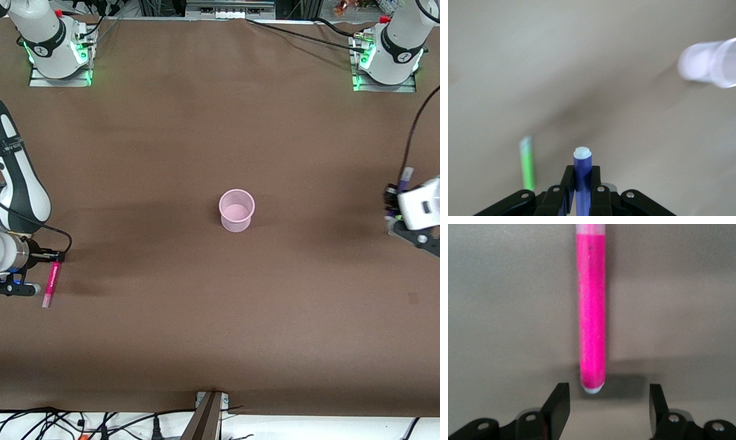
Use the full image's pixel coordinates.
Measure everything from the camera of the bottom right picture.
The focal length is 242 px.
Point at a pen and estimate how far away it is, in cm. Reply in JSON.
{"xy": [592, 302], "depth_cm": 13.4}
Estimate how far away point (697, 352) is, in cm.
15.5
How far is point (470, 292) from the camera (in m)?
0.148
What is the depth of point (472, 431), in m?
0.103
